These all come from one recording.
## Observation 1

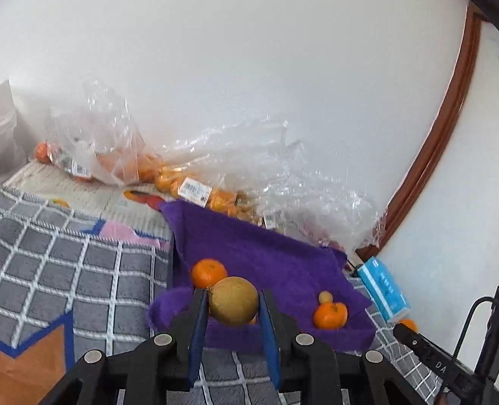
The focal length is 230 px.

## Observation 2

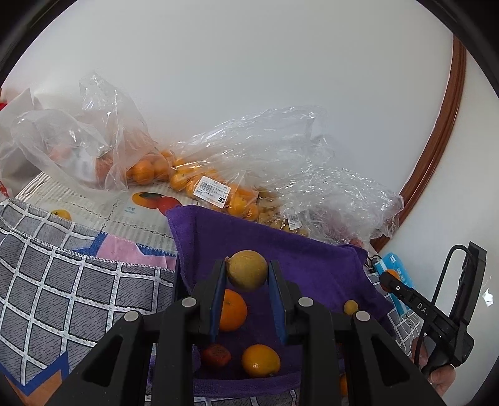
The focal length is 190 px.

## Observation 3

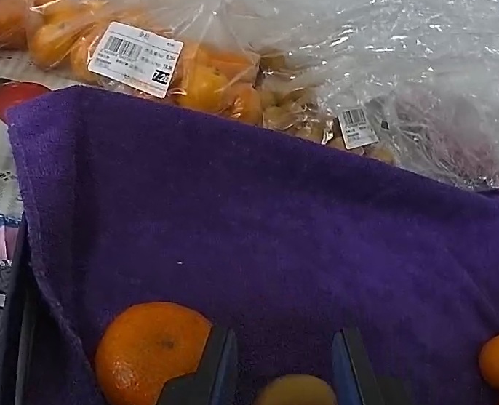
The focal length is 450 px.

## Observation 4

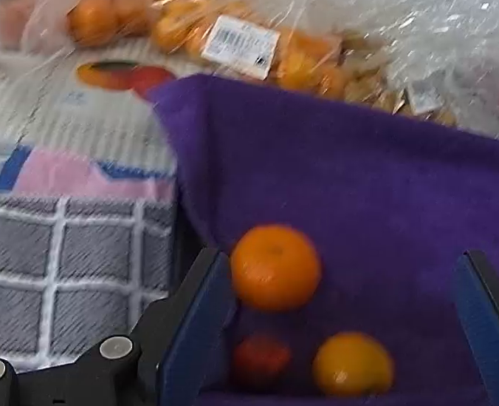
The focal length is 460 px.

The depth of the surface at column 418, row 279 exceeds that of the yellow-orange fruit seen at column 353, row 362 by 3.0 inches.
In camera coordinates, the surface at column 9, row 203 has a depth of 8.5 inches.
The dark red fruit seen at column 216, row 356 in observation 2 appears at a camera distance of 4.7 inches.
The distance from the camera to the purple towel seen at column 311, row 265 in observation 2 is 11.9 inches.
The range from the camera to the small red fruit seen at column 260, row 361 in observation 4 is 6.8 inches.
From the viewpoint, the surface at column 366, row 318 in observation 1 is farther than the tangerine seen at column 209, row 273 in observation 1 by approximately 3.1 inches.
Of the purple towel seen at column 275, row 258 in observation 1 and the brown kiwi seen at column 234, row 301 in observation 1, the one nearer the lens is the brown kiwi.
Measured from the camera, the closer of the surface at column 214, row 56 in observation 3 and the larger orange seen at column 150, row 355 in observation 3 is the larger orange seen at column 150, row 355 in observation 3.
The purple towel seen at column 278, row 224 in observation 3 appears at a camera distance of 9.2 inches.
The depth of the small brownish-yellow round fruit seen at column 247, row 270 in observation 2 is 4.3 inches.
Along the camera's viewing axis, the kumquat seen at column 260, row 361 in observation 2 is 4.8 inches out.
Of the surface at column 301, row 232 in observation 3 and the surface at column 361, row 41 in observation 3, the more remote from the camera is the surface at column 361, row 41 in observation 3.
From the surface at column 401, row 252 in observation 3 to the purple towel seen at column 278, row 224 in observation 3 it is 3.3 inches.
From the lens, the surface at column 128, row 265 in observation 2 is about 6.5 inches away.
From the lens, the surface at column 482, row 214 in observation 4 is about 11.8 inches away.
